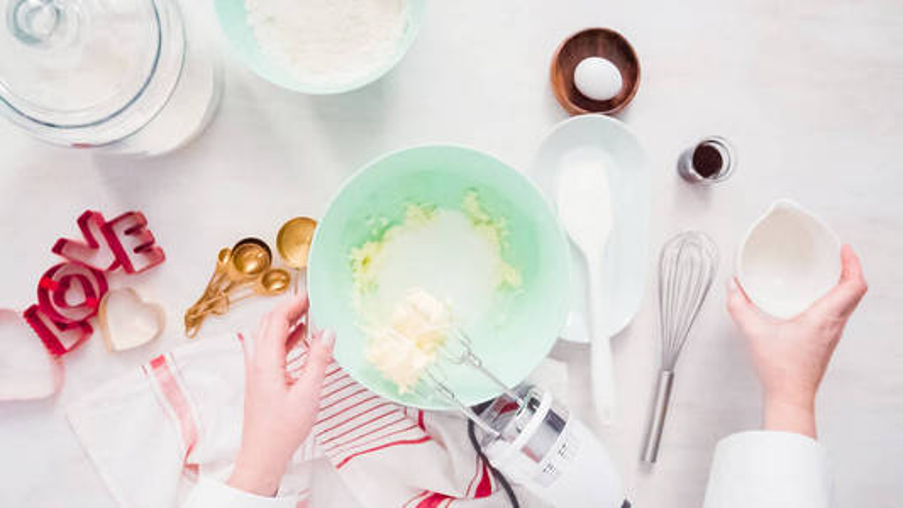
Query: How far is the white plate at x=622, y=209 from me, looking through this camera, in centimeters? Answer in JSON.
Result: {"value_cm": 73.1}
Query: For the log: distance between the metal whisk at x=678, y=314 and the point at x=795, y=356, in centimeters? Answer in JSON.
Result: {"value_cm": 12.7}
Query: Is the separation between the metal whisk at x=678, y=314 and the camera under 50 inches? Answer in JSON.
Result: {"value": true}
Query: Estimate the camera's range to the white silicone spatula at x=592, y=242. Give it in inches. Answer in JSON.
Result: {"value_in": 27.7}
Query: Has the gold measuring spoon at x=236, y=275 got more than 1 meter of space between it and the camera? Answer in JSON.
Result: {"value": false}
